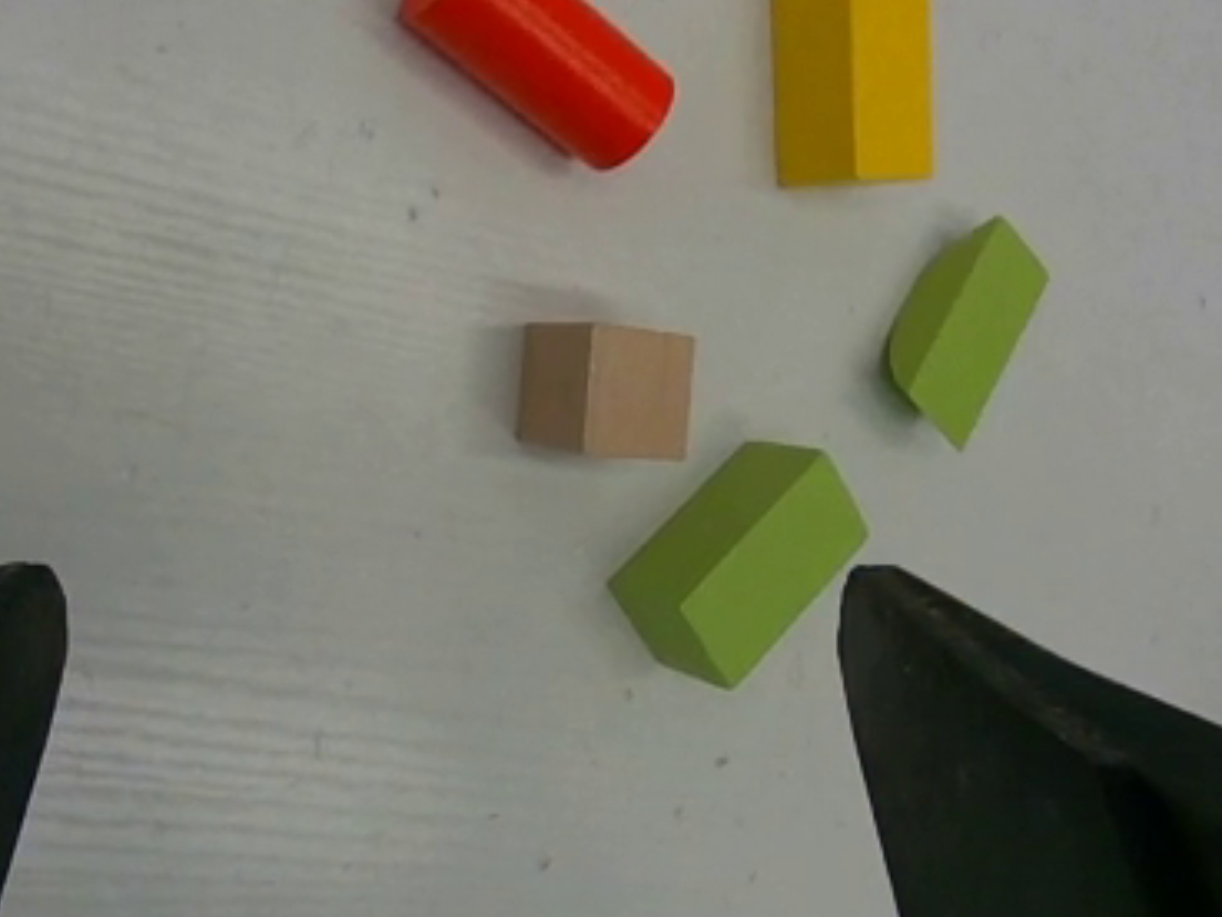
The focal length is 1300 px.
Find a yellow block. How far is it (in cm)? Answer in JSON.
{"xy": [845, 1], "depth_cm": 27.3}
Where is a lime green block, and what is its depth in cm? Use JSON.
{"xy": [765, 533], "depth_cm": 26.8}
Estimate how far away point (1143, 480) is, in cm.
37.4
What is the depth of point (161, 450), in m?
0.227
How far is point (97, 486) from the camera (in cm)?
22.2
